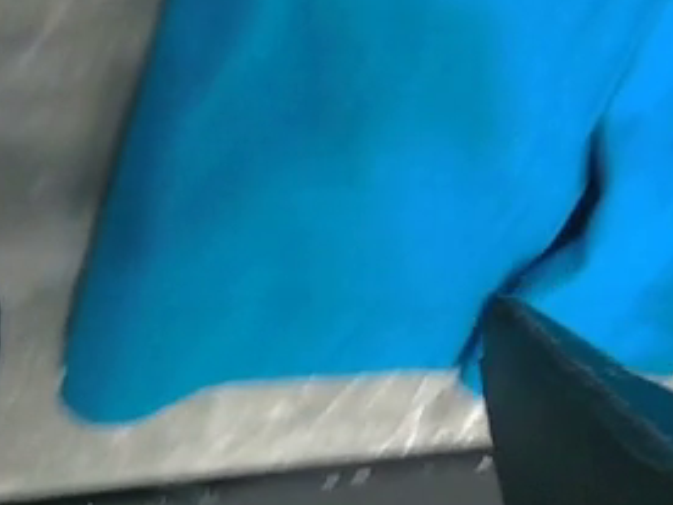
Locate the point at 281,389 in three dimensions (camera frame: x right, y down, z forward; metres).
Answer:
(-0.014, 0.034, 0.240)

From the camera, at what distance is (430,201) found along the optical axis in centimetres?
21.9

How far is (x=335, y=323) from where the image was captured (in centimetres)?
22.5

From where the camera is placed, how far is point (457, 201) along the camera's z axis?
22.3cm

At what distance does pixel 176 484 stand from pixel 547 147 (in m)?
0.12

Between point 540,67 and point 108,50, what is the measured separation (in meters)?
0.10

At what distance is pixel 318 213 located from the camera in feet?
0.66

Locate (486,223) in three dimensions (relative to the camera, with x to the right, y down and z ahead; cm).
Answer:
(3.6, -0.7, 23.2)

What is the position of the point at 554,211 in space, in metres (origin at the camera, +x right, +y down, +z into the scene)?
(0.053, -0.010, 0.237)

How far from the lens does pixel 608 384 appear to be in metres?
0.11

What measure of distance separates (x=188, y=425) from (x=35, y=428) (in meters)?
0.04

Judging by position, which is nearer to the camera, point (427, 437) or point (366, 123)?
point (366, 123)

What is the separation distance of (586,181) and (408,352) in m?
0.06

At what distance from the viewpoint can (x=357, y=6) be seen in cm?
17.8

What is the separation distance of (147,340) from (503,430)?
0.08 metres

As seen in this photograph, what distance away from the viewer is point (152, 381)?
0.20 m

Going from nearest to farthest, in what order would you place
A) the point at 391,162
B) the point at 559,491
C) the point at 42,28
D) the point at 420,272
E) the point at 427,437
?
1. the point at 559,491
2. the point at 42,28
3. the point at 391,162
4. the point at 420,272
5. the point at 427,437

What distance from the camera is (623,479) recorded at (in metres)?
0.09

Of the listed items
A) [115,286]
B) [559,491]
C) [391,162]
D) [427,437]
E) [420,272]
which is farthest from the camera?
[427,437]

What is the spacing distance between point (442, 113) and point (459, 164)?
1.6 cm

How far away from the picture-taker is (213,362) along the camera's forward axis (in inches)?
8.18

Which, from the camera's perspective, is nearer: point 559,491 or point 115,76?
point 559,491
